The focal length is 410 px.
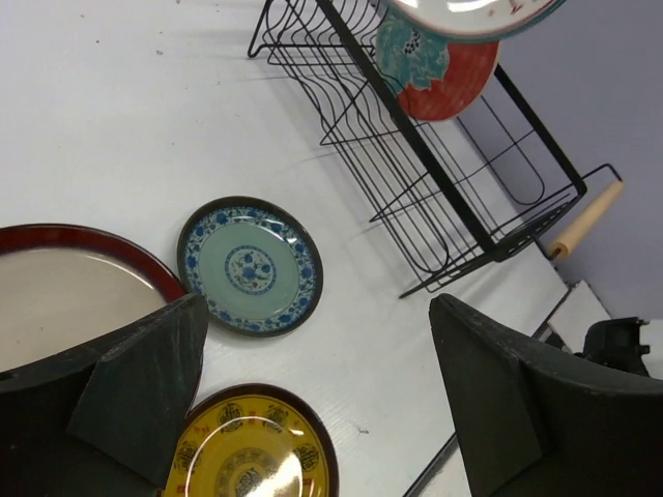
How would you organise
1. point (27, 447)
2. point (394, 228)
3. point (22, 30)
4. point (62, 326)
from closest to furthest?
point (27, 447)
point (62, 326)
point (22, 30)
point (394, 228)

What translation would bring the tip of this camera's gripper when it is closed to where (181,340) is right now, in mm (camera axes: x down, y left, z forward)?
(10, 40, -27)

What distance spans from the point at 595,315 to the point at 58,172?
2.722 ft

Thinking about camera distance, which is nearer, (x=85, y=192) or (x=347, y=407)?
(x=85, y=192)

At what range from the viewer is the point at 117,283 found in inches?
12.96

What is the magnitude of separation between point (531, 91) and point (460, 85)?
0.739 feet

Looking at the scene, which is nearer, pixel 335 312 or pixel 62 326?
pixel 62 326

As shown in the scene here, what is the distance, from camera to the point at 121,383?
3.47 inches

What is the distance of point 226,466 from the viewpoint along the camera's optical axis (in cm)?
31.7

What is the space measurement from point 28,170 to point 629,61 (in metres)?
0.799

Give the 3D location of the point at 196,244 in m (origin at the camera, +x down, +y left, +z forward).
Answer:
(-0.009, 0.131, 0.383)

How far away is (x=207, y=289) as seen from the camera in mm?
371

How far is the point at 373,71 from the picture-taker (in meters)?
0.404

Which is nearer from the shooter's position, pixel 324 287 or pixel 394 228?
pixel 324 287

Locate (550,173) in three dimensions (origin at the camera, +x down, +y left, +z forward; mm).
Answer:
(-150, -400, 745)

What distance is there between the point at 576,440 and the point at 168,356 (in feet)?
0.322

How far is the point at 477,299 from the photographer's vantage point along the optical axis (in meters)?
0.581

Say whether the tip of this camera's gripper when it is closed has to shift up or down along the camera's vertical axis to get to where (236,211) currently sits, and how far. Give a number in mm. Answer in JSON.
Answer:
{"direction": "up", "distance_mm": 60}

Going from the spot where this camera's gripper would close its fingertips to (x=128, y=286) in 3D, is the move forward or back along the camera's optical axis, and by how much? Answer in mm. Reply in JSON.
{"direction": "forward", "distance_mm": 184}

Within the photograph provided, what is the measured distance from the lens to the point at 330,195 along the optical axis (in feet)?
1.690

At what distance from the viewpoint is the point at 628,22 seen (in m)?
0.606

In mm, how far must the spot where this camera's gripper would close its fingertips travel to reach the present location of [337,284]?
310

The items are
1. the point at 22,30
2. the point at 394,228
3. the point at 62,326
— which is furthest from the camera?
the point at 394,228

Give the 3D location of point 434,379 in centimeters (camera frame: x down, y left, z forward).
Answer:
(14.7, -11.7, 47.4)

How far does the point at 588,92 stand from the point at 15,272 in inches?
31.79

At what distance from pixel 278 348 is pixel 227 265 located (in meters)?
0.094

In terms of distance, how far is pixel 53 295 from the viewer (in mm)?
302
